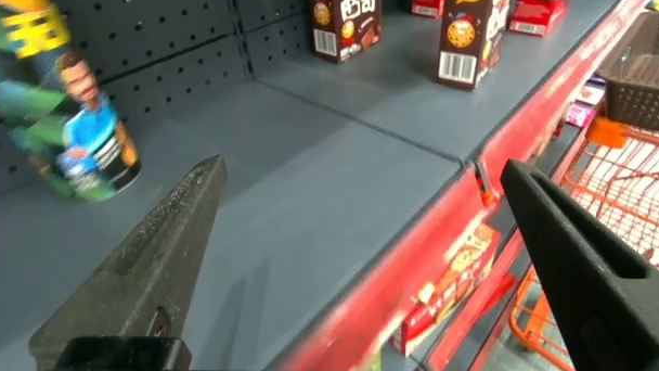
Q1. 500 mm — is pixel (102, 135) closer than that to the camera? Return a boolean.
A1. True

Q2. Find the depth of pixel (565, 239). (in millimetres) Tell me briefly.
A2. It's 88 mm away.

Q3. How far off is pixel (234, 162) from whoever took this picture (millimetres)? Tell me briefly.
A3. The depth is 324 mm.

Q4. What's the range from the camera to pixel (259, 86) (millimetres)? Tell me briefly.
A4. Close to 437 mm.

Q5. how far away is pixel (253, 330) from the camera in this shot
(in millimetres) Tell me briefly.
A5. About 201 mm from the camera.

